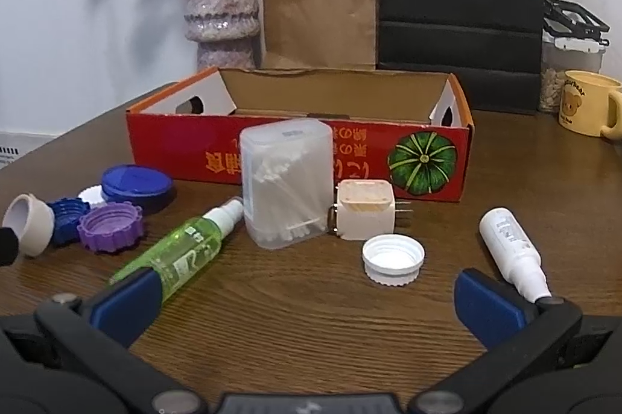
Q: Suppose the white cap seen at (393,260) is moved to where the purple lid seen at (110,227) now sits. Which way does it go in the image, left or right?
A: left
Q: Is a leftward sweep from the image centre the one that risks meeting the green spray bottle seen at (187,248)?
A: yes
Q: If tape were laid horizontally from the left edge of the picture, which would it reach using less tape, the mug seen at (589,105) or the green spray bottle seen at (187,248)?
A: the green spray bottle
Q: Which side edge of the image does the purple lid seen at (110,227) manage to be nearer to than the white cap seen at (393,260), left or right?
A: left
